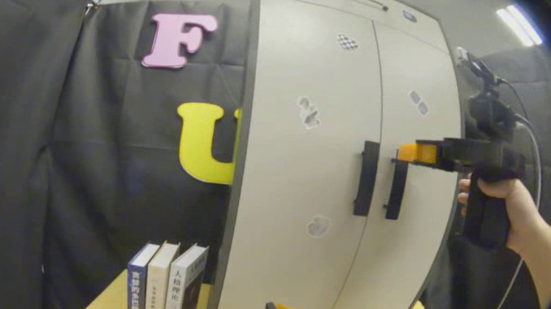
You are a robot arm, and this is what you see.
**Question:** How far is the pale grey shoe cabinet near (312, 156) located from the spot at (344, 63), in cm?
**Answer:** 10.2 centimeters.

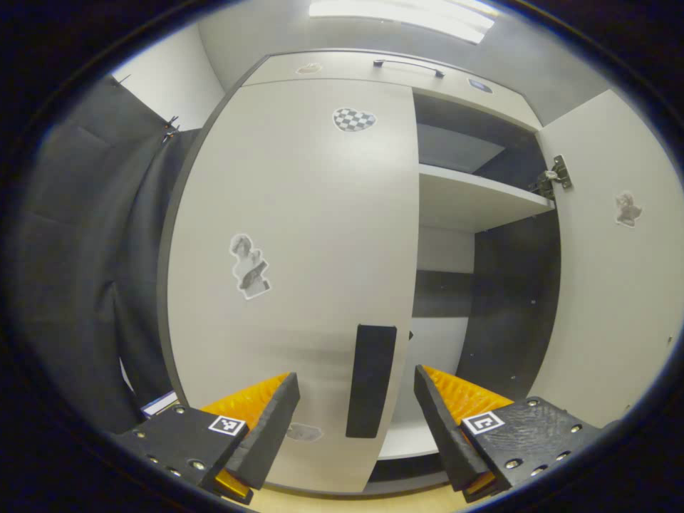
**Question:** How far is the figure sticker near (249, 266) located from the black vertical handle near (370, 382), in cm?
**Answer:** 6.9 centimeters.

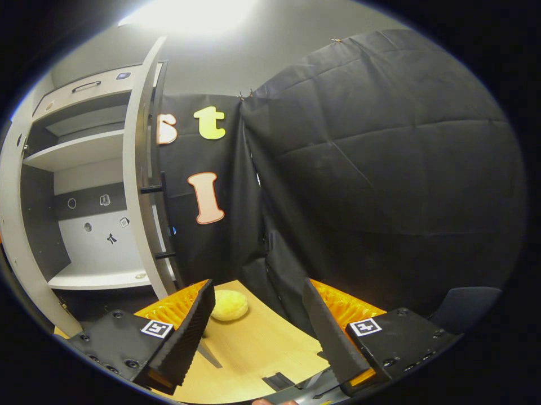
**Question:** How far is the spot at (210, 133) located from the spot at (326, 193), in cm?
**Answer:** 75.5 centimeters.

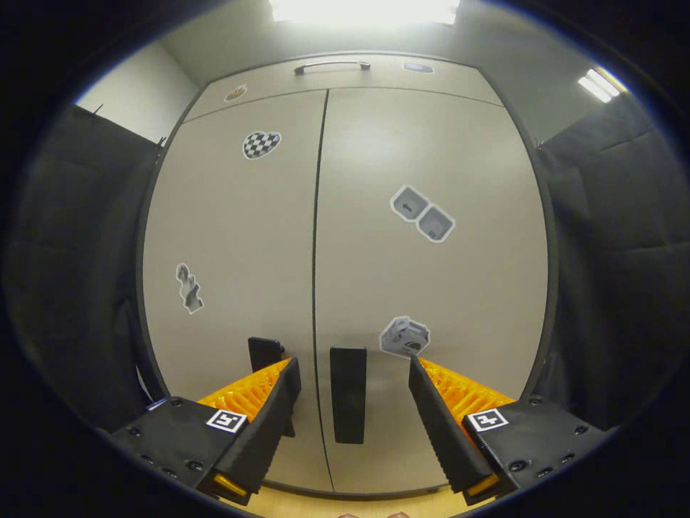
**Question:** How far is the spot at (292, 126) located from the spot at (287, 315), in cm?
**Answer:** 24.0 centimeters.

